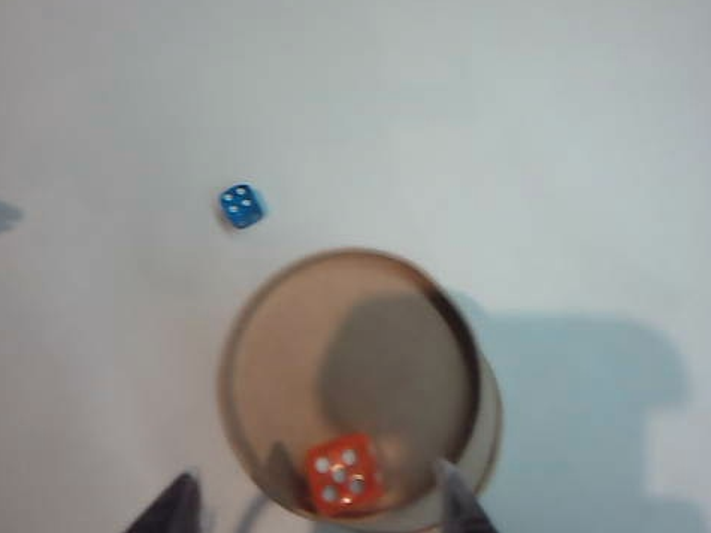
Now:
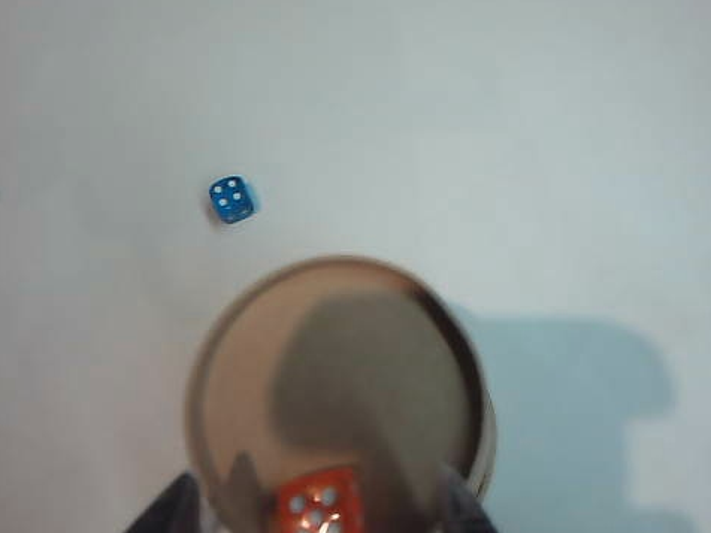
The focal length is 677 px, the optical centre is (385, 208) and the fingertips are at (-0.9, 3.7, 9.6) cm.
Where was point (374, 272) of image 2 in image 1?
[376, 262]
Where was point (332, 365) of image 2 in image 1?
[344, 344]
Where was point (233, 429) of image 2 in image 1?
[262, 405]
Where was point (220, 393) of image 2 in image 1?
[246, 372]
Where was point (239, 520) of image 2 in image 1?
[273, 485]
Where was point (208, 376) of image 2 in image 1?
[236, 362]
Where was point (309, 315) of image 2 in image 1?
[321, 302]
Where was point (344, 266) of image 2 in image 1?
[350, 258]
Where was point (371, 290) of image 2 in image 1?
[376, 278]
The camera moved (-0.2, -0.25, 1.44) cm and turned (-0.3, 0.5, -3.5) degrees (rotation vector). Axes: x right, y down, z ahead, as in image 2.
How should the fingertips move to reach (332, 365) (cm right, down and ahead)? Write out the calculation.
Same point in image 1: (344, 344)
Lens distortion: small
Without the rotation = (344, 344) rotated by (0.3, -0.5, 3.5) degrees = (330, 337)
Shift in y = 337 - 365 = -28 px
Pixels from centre = 337 - 208 = 129 px
Depth = (focal length · move down - pixels from centre · move ahead) / shift = (677 · (-0.25) - 129 · 1.44) / (-28) = (-169.25 - 185.76) / (-28) = -355.01 / (-28) = 12.7 cm
Right of the camera = (x - centre x) · depth / focal length = (332 - 385) · 12.7 / 677 = -1.0 cm
Down from the camera = (y - centre y) · depth / focal length = (365 - 208) · 12.7 / 677 = 2.9 cm
From the fingertips = (right, down, depth) - fingertips = (-1.0, 2.9, 12.7) - (-0.9, 3.7, 9.6) = (-0.1, -0.8, 3.1) cm
If I closed now, would that point be between the fingertips? no
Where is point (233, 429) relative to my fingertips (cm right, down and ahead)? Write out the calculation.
Same point in image 1: (262, 405)
Lens distortion: small
Without the rotation = (262, 405) rotated by (0.3, -0.5, 3.5) degrees = (244, 393)
Shift in y = 393 - 429 = -36 px
Pixels from centre = 393 - 208 = 185 px
Depth = (focal length · move down - pixels from centre · move ahead) / shift = (677 · (-0.25) - 185 · 1.44) / (-36) = (-169.25 - 266.4) / (-36) = -435.65 / (-36) = 12.1 cm
Right of the camera = (x - centre x) · depth / focal length = (233 - 385) · 12.1 / 677 = -2.7 cm
Down from the camera = (y - centre y) · depth / focal length = (429 - 208) · 12.1 / 677 = 3.9 cm
From the fingertips = (right, down, depth) - fingertips = (-2.7, 3.9, 12.1) - (-0.9, 3.7, 9.6) = (-1.8, 0.2, 2.5) cm
If I closed now, would that point be between the fingertips? no
